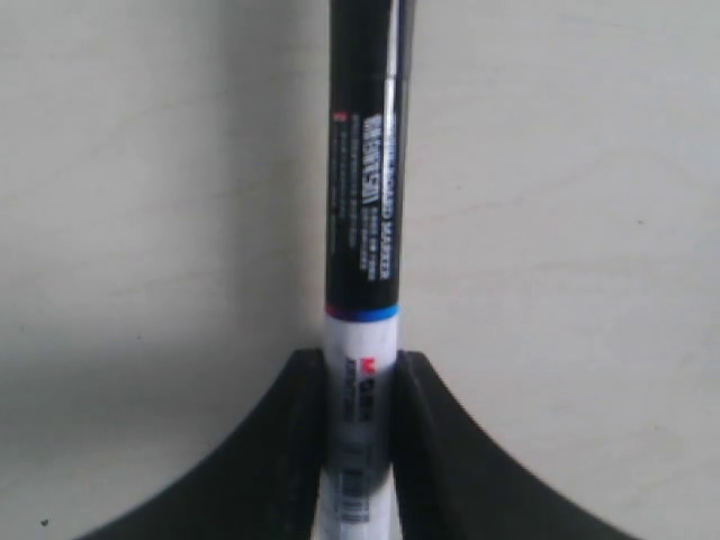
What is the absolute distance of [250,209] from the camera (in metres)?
0.122

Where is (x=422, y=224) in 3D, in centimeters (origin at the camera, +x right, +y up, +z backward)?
(1.4, 0.5, -12.2)

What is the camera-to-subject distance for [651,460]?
0.442 feet

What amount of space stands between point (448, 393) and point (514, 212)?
0.045 metres

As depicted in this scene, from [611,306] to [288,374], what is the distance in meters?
0.074

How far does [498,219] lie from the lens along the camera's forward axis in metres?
0.121

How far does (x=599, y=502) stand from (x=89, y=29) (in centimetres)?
15.8

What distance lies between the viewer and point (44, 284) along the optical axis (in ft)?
0.418

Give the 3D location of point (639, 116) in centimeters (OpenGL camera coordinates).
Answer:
(5.8, 2.7, -11.5)

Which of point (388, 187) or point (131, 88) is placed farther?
point (131, 88)

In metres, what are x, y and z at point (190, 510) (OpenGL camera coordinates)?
(-0.019, -0.030, -0.063)

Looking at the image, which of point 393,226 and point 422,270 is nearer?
point 393,226

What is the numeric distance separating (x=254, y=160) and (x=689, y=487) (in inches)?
5.12

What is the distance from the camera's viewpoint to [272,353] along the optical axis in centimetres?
13.0

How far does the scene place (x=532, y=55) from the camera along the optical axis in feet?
0.370

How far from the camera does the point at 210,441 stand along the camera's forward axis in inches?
5.36

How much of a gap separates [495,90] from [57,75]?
9.1 centimetres

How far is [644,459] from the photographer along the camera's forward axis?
135mm

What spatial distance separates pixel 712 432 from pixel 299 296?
4.05 inches

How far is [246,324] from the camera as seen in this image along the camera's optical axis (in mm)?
129
